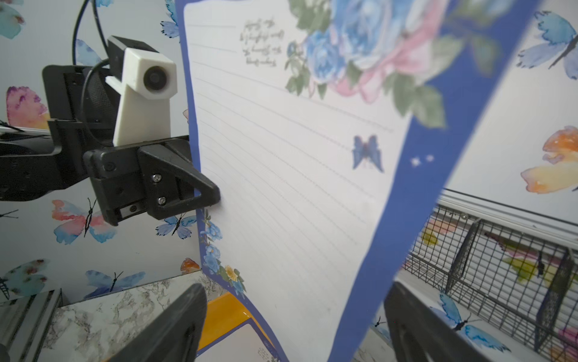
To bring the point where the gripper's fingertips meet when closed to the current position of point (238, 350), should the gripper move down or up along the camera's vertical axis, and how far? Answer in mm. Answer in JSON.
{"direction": "down", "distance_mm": 313}

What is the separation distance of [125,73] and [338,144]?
168 mm

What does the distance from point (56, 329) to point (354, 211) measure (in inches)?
28.36

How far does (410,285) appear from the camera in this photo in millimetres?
535

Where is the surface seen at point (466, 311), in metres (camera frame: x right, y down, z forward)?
(0.390, 0.272, 0.448)

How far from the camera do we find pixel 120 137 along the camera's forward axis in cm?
17.0

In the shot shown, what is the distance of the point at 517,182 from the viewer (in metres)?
0.381

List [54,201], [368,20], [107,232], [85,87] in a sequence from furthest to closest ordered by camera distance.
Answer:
[107,232] > [54,201] > [85,87] > [368,20]

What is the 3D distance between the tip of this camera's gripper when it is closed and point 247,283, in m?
0.090

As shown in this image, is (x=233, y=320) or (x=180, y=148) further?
(x=233, y=320)

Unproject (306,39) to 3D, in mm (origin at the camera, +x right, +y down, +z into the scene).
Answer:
(7, -53, 82)

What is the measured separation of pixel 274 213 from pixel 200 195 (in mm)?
68

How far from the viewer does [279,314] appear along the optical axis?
15.2 cm

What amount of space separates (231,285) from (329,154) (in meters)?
0.159

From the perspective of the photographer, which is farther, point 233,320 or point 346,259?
point 233,320

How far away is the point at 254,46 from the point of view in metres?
0.102

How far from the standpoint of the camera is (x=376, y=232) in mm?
82

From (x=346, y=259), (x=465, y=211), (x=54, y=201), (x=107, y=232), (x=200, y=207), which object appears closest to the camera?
(x=346, y=259)

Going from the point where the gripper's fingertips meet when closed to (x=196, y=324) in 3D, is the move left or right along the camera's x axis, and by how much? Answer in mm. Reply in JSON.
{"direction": "left", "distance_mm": 41}

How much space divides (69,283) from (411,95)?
2.777 ft

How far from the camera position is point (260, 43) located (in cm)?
9.9

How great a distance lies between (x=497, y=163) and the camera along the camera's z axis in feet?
1.319

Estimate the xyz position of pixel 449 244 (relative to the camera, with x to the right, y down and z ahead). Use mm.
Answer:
(359, 136, 456)

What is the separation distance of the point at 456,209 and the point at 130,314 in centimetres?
80.3

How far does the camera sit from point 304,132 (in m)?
0.095

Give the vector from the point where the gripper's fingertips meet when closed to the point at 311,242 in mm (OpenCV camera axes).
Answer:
(11, -18, 17)

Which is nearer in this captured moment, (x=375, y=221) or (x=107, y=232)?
(x=375, y=221)
